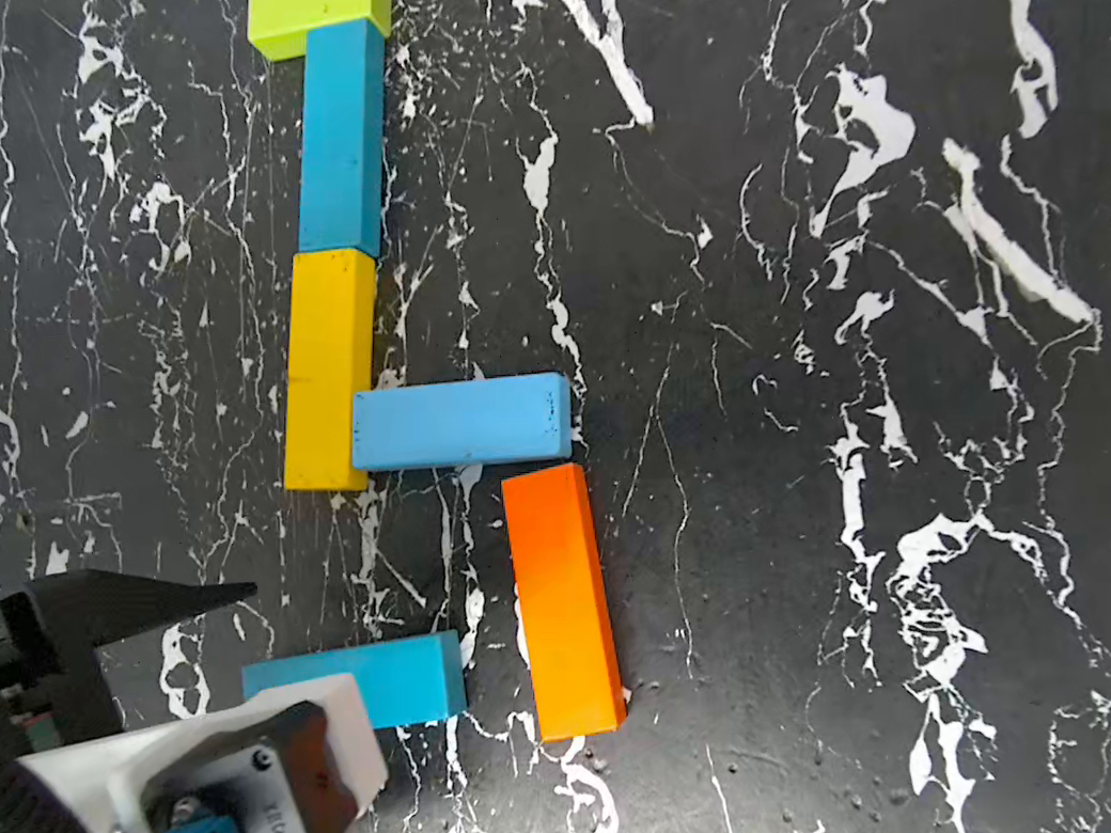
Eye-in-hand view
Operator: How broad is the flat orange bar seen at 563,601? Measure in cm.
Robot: 3.2 cm
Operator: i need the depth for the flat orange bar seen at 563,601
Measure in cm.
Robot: 25.5 cm
